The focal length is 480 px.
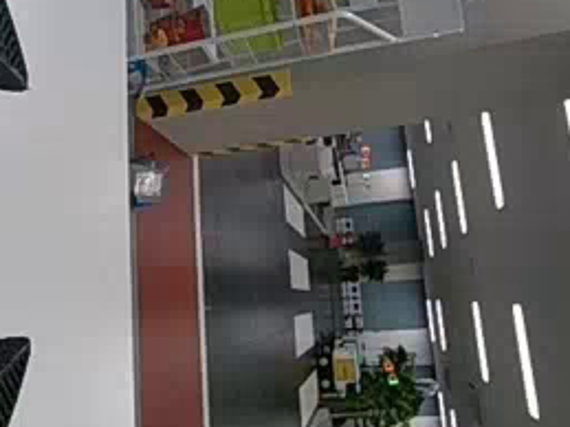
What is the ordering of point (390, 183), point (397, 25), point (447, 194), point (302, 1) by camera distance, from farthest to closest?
point (390, 183)
point (447, 194)
point (397, 25)
point (302, 1)

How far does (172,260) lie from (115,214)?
89.31 inches

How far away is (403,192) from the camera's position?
10.361 m

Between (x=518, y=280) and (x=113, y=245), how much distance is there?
629.3 centimetres

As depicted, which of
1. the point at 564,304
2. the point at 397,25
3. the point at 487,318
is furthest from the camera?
the point at 487,318

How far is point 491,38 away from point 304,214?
701.5cm

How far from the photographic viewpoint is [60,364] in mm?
387

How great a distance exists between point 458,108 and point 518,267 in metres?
3.856

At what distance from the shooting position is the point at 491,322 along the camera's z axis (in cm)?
753.7

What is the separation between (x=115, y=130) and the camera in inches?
20.73

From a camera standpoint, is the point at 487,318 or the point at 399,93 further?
the point at 487,318

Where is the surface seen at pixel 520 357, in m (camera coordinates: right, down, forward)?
(2.744, 1.703, 6.038)

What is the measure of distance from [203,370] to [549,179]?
3625 mm

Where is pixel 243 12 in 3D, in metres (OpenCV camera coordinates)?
(-0.141, -0.666, 1.566)

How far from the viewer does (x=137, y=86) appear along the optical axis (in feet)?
5.768

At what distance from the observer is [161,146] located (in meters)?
2.740

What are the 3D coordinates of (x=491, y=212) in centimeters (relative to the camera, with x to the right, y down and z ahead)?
(274.5, -1.7, 684.1)

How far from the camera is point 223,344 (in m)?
3.453

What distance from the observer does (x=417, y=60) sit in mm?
2170

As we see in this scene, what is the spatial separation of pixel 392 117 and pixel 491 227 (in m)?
4.745

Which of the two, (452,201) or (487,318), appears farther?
(452,201)

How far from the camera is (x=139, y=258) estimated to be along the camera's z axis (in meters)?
2.313

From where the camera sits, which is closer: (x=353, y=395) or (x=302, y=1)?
(x=302, y=1)
